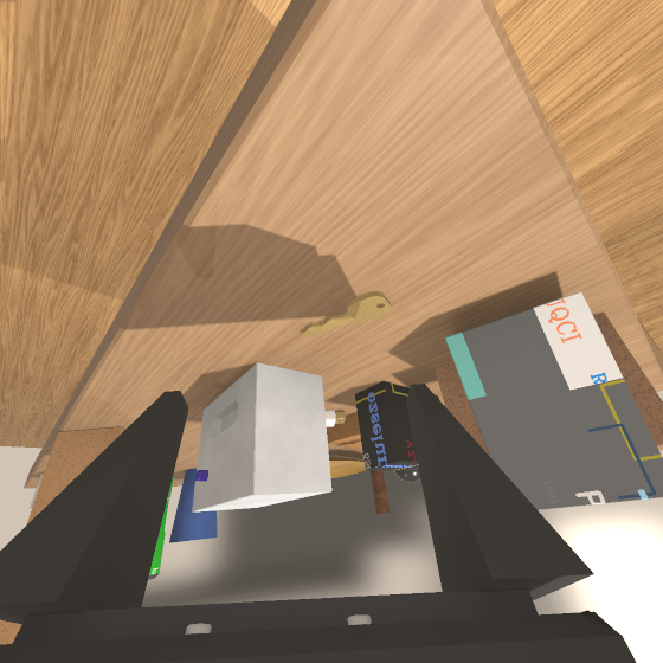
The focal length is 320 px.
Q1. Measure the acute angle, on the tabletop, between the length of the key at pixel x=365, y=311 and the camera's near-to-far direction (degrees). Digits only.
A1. 64

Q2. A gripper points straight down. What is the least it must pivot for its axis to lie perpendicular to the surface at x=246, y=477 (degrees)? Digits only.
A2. 90

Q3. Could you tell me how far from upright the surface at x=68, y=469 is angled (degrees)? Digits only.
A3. 0

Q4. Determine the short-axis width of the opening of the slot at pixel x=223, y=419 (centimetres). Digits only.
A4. 1.6

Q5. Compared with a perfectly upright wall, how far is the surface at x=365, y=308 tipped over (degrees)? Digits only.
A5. 90

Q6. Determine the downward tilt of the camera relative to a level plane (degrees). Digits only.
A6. 31

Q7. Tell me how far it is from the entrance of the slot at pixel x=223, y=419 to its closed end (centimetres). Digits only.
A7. 0.7

